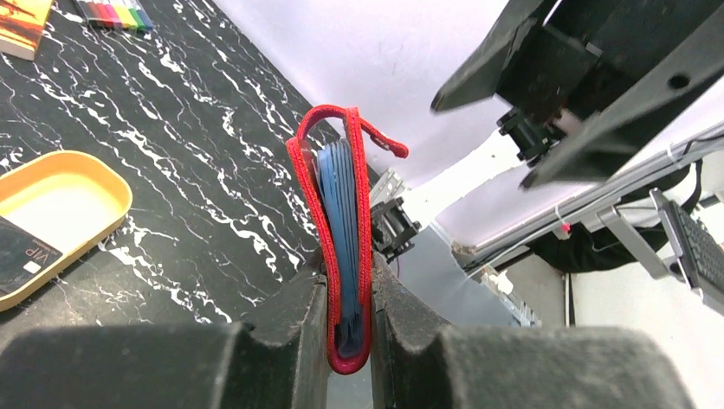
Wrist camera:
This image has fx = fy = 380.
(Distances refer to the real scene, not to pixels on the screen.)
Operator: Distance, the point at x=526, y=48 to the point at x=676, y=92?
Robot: 3.3 in
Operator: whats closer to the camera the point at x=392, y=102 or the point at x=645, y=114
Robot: the point at x=645, y=114
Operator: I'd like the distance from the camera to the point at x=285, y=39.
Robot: 32.6 in
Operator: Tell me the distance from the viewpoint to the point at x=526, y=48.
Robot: 9.1 in
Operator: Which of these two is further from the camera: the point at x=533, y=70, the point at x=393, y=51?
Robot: the point at x=393, y=51
